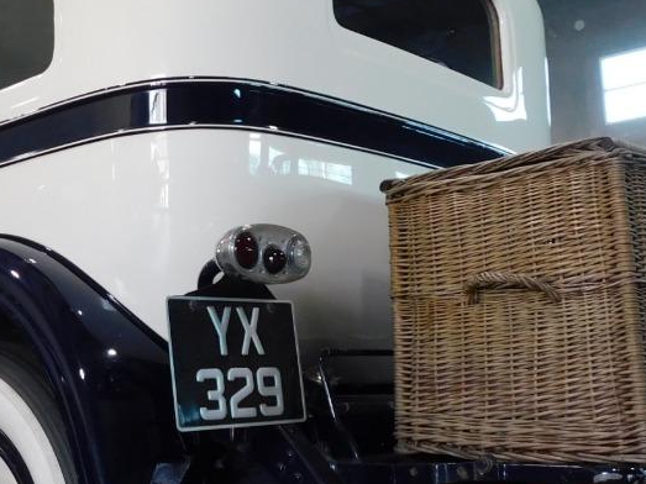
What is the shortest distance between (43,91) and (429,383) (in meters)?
1.08

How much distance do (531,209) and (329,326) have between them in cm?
61

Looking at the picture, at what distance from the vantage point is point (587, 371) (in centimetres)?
198

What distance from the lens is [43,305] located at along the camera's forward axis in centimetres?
198

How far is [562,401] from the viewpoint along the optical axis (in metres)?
1.99

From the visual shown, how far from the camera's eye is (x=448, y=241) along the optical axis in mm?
2153

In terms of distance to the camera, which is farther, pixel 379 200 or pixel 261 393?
pixel 379 200

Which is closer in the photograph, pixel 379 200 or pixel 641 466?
pixel 641 466

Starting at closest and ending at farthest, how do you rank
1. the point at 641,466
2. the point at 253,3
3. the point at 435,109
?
the point at 641,466 < the point at 253,3 < the point at 435,109

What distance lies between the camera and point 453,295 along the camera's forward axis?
213cm

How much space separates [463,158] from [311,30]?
2.63 feet

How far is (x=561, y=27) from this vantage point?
59.7ft

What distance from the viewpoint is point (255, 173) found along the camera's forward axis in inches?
86.7

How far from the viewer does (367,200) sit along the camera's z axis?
2538mm

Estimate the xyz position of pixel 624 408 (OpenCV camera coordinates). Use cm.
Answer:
(53, 30, 194)

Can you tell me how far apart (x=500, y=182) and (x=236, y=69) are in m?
0.61

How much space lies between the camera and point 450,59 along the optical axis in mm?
3141

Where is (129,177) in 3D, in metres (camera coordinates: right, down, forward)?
(-0.41, -0.14, 2.11)

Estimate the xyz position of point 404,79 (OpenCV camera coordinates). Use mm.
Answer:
(207, -431, 2772)

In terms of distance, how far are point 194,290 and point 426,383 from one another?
0.52 meters

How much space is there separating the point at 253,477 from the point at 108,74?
0.91 m

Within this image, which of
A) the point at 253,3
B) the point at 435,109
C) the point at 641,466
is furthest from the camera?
the point at 435,109
